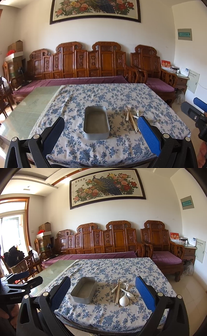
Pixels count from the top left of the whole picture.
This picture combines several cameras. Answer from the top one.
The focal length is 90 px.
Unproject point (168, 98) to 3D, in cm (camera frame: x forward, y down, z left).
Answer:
(119.1, 21.2, -106.2)

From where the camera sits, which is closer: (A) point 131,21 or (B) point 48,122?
(B) point 48,122

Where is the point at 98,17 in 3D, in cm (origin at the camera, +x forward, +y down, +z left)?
(136.5, -126.7, 8.8)

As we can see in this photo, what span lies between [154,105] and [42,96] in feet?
3.310

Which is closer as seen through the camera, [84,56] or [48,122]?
[48,122]

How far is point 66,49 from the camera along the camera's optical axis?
150.7 centimetres

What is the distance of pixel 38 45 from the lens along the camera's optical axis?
4.698 feet

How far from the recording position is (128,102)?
67.2 centimetres

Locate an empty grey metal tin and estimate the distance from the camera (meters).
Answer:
(96, 122), 0.473 meters

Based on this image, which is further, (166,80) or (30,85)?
(166,80)

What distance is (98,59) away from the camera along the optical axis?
5.207 feet

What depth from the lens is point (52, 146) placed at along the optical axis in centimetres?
6.6

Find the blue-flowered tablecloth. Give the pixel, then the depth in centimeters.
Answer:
[101,94], 77.5 centimeters

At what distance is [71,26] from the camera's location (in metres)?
1.399

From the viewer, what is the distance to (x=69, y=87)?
90.3cm

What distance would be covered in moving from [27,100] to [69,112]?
526 millimetres

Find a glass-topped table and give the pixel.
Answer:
[32,103]

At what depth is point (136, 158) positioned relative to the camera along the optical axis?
10.88 inches

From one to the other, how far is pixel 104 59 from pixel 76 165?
5.119ft

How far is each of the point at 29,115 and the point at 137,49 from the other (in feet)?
6.187
